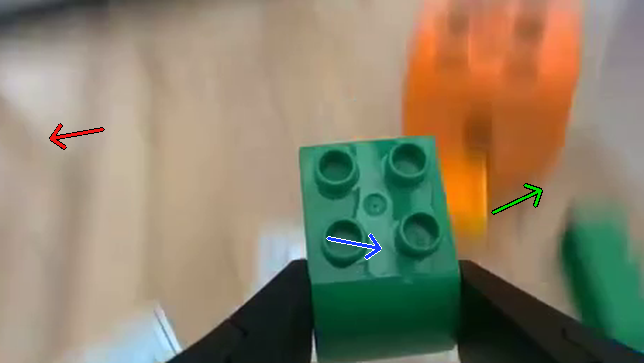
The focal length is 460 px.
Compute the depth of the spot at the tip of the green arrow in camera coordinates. Maybe 25.0 cm.
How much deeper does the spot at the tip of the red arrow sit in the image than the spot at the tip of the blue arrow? It's 26.1 cm farther away.
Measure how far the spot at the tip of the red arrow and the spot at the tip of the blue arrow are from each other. I get 34.5 cm.
